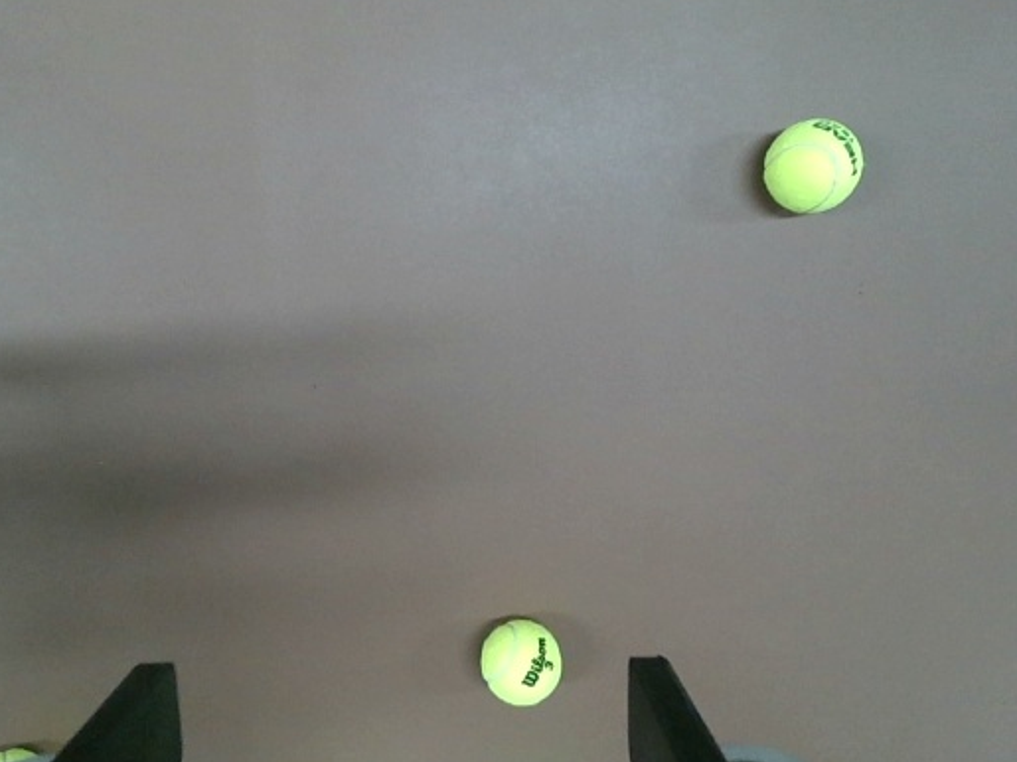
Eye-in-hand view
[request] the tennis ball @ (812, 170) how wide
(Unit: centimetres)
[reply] 6.4
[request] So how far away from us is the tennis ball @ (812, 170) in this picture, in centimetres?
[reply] 52.8
